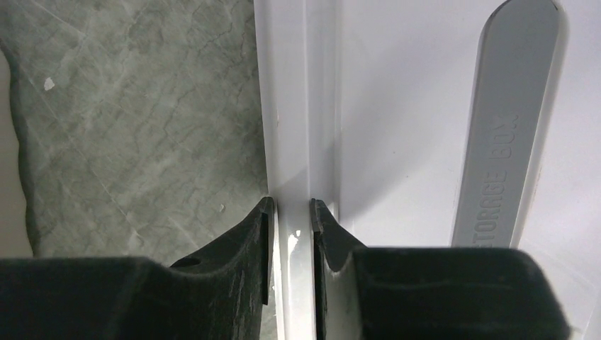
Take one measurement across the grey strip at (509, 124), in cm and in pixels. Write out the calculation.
Actual size: about 3.4 cm
Endpoints: (471, 116), (536, 130)
Apparent size = sqrt((536 - 471)^2 + (130 - 116)^2) = 66 px
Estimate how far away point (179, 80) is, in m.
0.139
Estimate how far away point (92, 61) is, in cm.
13.4
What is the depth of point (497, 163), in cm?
15.7
